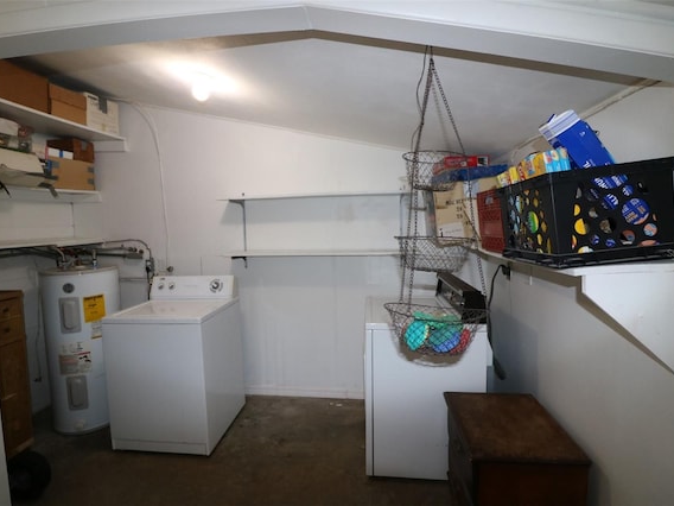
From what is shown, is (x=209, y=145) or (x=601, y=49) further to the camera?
(x=209, y=145)

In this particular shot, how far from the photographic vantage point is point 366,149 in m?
2.64

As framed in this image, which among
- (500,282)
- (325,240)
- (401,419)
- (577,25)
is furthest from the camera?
(325,240)

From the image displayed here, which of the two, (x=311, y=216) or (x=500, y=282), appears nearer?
(x=500, y=282)

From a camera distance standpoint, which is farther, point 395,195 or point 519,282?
point 395,195

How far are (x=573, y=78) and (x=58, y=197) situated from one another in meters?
3.49

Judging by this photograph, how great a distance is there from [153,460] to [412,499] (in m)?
1.57

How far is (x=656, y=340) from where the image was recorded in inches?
34.5

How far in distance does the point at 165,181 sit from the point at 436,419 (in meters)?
2.65

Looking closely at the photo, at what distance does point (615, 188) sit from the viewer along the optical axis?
86 centimetres

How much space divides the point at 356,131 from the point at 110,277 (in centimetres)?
206

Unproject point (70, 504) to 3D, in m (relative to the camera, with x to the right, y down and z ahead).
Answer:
(-1.42, 1.34, 1.81)

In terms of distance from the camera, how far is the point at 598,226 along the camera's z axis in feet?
2.86

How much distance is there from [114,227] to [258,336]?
1555 millimetres

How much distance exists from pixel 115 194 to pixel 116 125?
0.56 metres

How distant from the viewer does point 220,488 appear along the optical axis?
189 centimetres

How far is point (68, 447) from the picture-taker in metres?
2.26

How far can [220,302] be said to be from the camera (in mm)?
2467

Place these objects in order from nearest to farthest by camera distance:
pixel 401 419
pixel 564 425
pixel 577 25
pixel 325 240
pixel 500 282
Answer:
1. pixel 577 25
2. pixel 564 425
3. pixel 401 419
4. pixel 500 282
5. pixel 325 240

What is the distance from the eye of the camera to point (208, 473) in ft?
6.60

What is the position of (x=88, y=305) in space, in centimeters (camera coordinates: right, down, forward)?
(-175, 37, 238)

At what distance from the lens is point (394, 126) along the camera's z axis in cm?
204

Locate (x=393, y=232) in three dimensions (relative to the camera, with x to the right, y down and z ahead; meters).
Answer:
(0.43, -0.16, 2.67)
